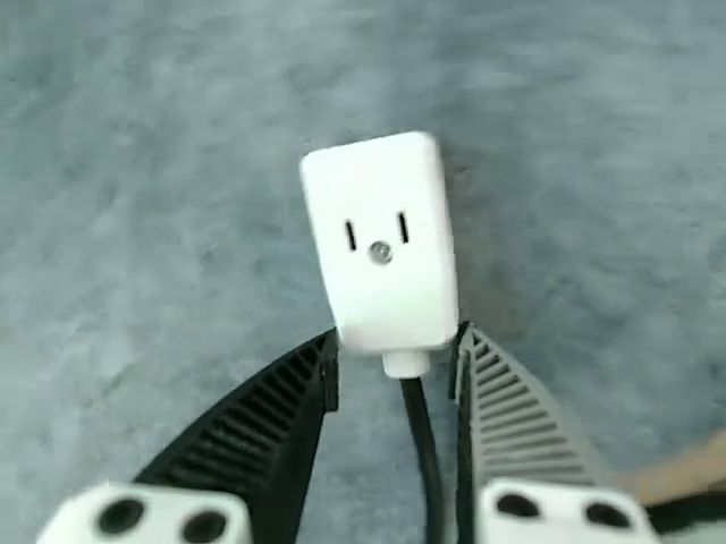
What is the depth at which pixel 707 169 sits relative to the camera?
112 millimetres

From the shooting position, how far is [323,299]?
139 millimetres

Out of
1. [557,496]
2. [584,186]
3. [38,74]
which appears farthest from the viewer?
[38,74]

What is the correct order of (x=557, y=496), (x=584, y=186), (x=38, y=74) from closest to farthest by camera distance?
1. (x=557, y=496)
2. (x=584, y=186)
3. (x=38, y=74)

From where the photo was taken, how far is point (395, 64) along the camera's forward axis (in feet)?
0.400

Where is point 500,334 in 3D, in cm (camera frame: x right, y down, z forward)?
(3.5, 1.6, 13.0)

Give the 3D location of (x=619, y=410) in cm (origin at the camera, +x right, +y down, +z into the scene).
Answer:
(6.3, 3.4, 12.7)

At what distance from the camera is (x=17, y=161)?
5.92 inches

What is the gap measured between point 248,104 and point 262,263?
0.042 metres

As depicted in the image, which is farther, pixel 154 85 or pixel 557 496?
pixel 154 85

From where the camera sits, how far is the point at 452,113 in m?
0.122

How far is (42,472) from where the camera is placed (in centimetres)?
17.5

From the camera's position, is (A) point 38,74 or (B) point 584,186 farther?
(A) point 38,74

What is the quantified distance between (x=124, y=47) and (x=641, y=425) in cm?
16.4

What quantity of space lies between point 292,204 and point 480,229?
0.049m

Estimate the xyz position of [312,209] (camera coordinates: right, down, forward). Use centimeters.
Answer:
(-1.1, -1.4, 11.4)

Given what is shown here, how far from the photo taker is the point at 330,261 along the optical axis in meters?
0.117

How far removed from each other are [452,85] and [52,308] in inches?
5.33

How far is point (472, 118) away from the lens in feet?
0.396

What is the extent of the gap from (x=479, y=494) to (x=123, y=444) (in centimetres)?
13.2

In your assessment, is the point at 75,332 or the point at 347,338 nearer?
the point at 347,338

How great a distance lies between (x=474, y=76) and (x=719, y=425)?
0.101m

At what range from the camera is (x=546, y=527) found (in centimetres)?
7.0
